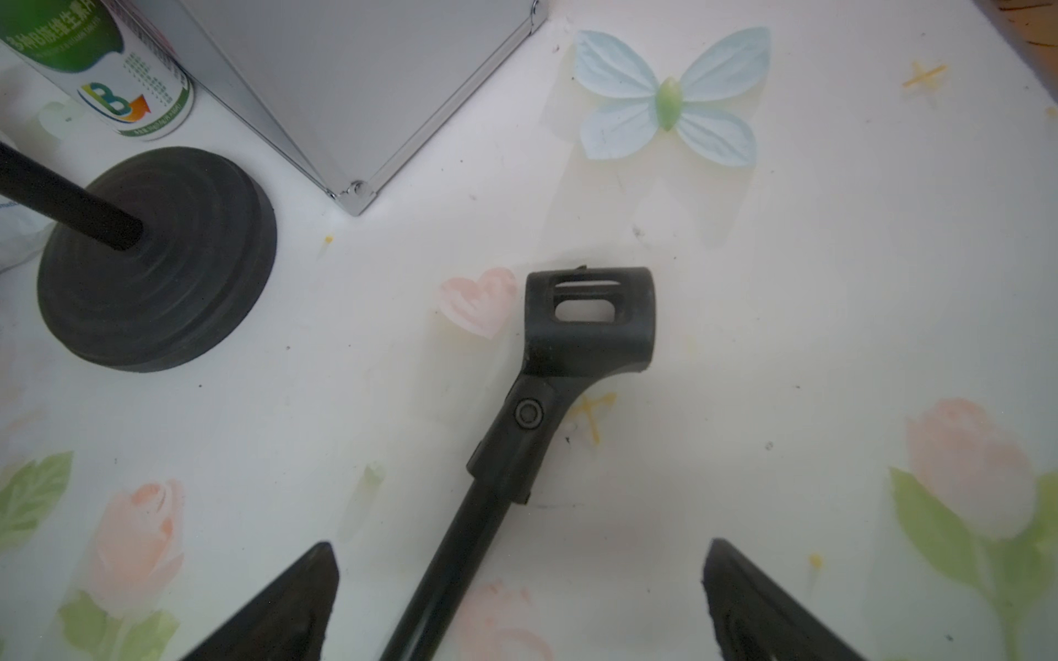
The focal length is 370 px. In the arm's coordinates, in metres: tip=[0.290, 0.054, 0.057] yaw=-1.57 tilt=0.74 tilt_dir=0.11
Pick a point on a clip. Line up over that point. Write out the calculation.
Clip: at (514, 458)
Going straight down, the gripper lands at: (534, 524)
Offset right in the image ≈ -0.005 m
Offset up in the image ≈ 0.023 m
Image right, in the arm's axes = (cos(yaw), sin(yaw)) = (cos(-1.57), sin(-1.57)) = (0.001, -1.000)
Image up, in the arm's axes = (-sin(yaw), cos(yaw)) = (1.000, 0.001)
Move = offset right × image right + offset up × image up = -0.005 × (0.001, -1.000) + 0.023 × (1.000, 0.001) = (0.023, 0.005) m
Goal = tip + move = (0.290, 0.054) + (0.023, 0.005) = (0.313, 0.059) m
Distance to move = √(0.023² + 0.005²) = 0.024 m
Lined up before the move (within 0.02 m)? 0.024 ≥ 0.02, so no
